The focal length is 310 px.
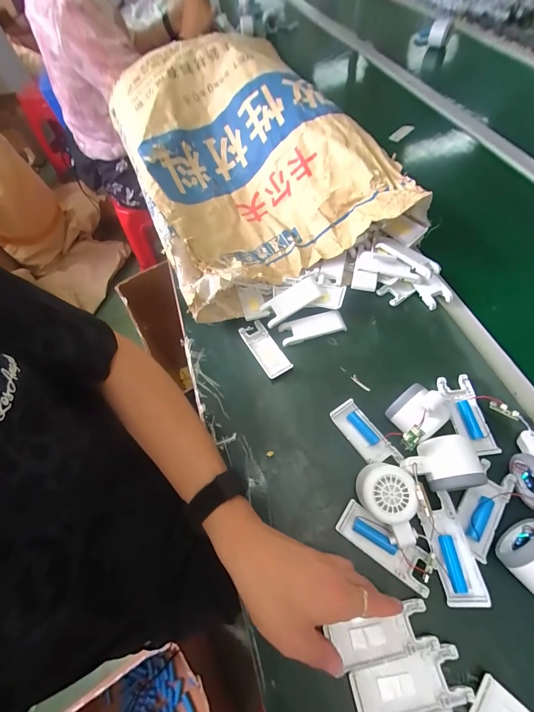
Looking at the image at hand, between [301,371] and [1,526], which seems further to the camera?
[301,371]

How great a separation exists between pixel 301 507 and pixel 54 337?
1.054 ft

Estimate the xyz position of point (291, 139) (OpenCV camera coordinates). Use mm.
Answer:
(42, -378, 538)

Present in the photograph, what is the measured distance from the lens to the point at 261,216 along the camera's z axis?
0.605m

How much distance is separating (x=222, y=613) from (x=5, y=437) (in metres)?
0.357

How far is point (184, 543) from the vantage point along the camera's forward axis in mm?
427

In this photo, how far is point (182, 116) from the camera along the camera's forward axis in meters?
0.626

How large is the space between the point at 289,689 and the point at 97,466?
28.4 centimetres

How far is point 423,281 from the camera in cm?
49.4

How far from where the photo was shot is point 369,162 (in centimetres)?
50.2

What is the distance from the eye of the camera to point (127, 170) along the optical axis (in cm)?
112.7

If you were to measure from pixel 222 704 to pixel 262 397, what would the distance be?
2.630 feet

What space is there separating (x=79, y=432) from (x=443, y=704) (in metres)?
0.413

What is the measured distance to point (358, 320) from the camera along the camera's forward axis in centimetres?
50.0

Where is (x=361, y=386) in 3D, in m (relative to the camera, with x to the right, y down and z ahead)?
(0.136, 0.044, 0.443)

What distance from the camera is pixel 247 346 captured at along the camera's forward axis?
492mm

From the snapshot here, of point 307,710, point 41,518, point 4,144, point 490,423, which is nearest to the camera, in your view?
point 41,518

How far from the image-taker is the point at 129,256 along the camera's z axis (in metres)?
1.947

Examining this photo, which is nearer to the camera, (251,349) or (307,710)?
(307,710)

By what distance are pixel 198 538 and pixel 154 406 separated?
9.46 inches

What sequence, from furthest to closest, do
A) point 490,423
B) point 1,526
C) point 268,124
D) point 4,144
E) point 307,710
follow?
point 4,144, point 268,124, point 490,423, point 307,710, point 1,526

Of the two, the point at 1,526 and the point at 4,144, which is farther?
the point at 4,144

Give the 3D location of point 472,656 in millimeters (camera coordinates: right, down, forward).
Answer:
(195, 287, 293)
